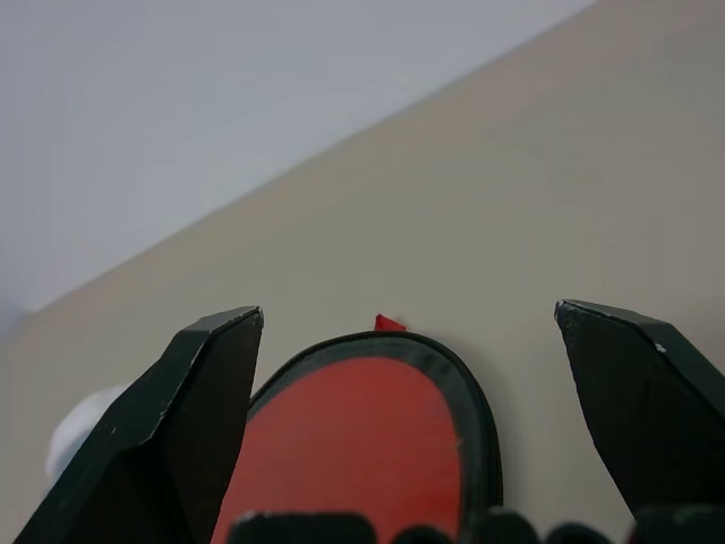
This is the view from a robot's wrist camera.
<question>From where this photo was taken, how far away is pixel column 249, row 368 (inches)?</question>
<answer>3.6</answer>
<question>From this vantage point, how far off is pixel column 223, row 323 (inches)?</question>
<answer>3.2</answer>
<question>how much behind pixel column 636, row 328 is pixel column 438, row 398
(Unit: inches)</question>
<answer>4.9</answer>
<question>Please compute the straight-line distance between pixel column 438, row 398 and pixel column 636, row 328. (Unit: inches)</question>
<answer>5.3</answer>
<question>distance from camera to pixel column 159, row 57 (inches)?</question>
<answer>21.3</answer>
<question>depth from camera for pixel column 290, row 405
(Unit: inches)</question>
<answer>10.0</answer>
